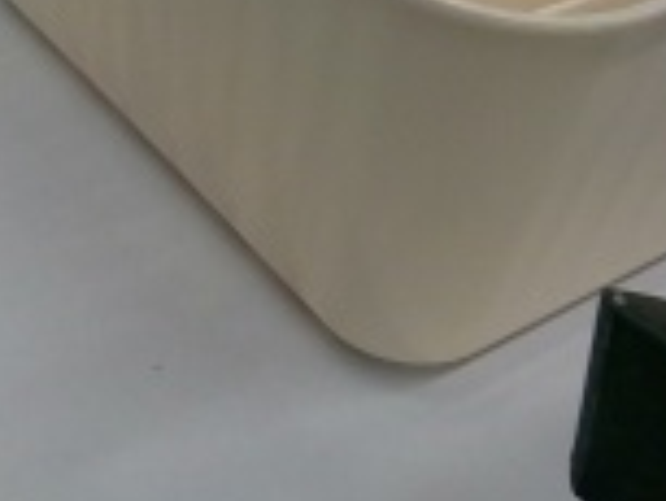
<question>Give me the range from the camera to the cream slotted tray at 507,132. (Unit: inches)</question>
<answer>10.1in.</answer>
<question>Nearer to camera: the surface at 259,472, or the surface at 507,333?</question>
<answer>The surface at 259,472.</answer>
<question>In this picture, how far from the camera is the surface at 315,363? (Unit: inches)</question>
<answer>12.6in.</answer>
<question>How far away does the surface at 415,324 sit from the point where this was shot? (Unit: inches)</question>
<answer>12.2in.</answer>
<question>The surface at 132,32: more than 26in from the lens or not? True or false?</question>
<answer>False.</answer>
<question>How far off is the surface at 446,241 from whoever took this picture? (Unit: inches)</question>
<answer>11.2in.</answer>
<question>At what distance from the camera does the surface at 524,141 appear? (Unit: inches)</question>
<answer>10.2in.</answer>
